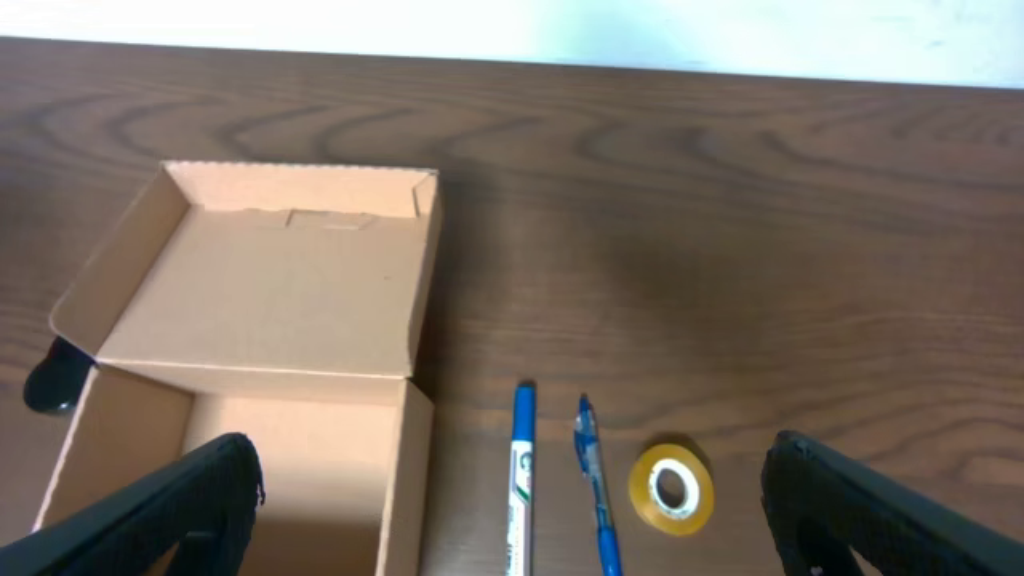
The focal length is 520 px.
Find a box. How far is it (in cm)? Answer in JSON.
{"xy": [240, 306], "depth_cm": 33.0}
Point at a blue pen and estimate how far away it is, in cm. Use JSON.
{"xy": [588, 448], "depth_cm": 37.1}
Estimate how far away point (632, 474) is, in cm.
36.6
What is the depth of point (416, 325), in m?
0.32
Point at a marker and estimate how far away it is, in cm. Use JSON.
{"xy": [524, 415], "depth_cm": 37.5}
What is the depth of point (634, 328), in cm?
40.6
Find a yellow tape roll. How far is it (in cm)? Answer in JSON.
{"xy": [680, 519], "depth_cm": 34.3}
